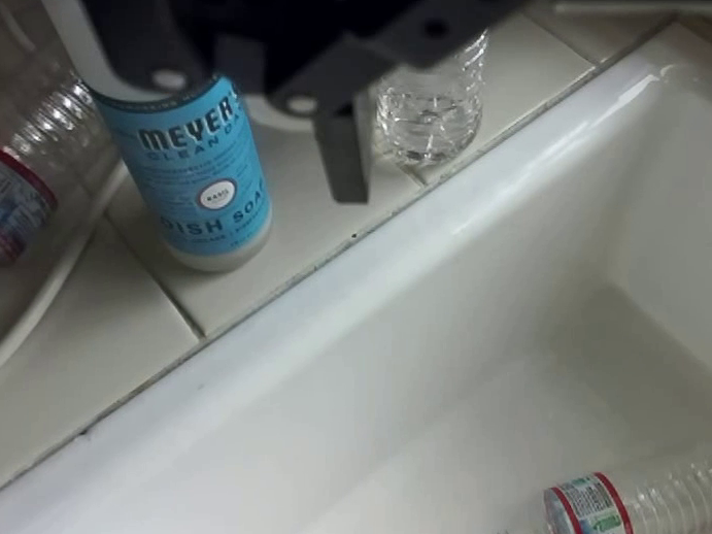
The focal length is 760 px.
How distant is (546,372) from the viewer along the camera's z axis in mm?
483

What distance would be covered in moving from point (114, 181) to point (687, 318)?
355mm

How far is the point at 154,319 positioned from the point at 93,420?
0.050m

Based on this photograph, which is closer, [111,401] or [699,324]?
[111,401]

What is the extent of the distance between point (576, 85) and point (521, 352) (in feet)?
0.573

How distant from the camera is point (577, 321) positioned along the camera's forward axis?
19.78 inches

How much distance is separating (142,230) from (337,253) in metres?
0.095

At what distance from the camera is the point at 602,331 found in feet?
1.633

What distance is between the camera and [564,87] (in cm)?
41.2

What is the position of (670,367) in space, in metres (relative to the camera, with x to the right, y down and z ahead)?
(0.207, 0.066, 0.481)

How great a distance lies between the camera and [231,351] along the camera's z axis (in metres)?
0.343

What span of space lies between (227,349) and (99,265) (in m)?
0.078

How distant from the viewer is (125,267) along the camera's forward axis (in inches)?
14.48

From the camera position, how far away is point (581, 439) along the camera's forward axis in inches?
18.04

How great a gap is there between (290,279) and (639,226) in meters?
0.246

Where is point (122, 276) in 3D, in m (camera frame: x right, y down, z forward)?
(-0.108, 0.005, 0.365)

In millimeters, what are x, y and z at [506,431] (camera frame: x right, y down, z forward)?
(94, 102, 464)

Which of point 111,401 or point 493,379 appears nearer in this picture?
point 111,401

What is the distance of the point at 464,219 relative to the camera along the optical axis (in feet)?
1.221

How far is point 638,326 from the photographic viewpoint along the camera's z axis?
0.498 metres
